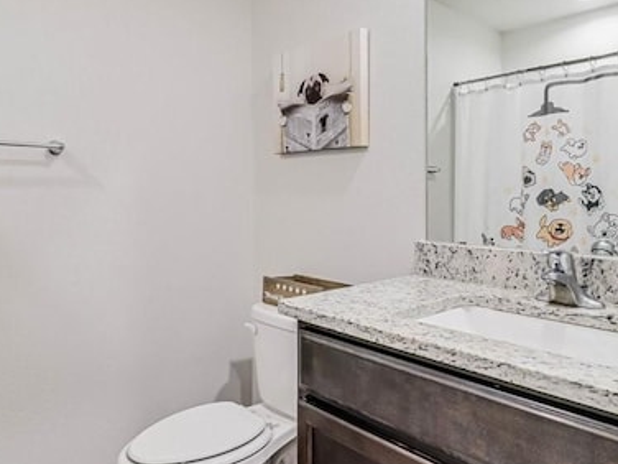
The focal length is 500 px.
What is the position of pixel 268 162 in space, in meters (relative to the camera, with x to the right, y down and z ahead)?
(-0.18, -0.32, 2.23)

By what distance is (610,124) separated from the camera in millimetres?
1192

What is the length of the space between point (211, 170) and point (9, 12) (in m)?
0.90

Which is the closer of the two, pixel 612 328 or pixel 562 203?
pixel 612 328

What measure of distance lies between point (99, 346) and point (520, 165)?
63.0 inches

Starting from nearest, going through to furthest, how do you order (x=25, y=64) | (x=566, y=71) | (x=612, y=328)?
(x=612, y=328)
(x=566, y=71)
(x=25, y=64)

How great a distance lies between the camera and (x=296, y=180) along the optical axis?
2.08 metres

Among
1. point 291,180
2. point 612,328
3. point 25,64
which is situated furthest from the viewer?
point 291,180

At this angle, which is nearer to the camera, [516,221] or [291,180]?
[516,221]

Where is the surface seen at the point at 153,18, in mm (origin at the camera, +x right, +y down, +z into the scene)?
(-615, -850, 1966)

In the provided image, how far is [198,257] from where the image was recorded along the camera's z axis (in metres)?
2.16

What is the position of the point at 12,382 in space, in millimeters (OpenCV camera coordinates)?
(-979, 494, 1719)

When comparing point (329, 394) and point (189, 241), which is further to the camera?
point (189, 241)

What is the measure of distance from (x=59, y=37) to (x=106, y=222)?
0.68 metres

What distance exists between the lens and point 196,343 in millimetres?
2172

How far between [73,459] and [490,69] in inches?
76.2

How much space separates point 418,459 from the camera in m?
0.94

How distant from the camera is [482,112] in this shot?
1.45m

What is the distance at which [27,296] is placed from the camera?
1739mm

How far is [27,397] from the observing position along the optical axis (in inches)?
69.0

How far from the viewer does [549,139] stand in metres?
1.32

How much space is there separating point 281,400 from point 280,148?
1.00 meters

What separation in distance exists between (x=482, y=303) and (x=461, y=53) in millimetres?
764
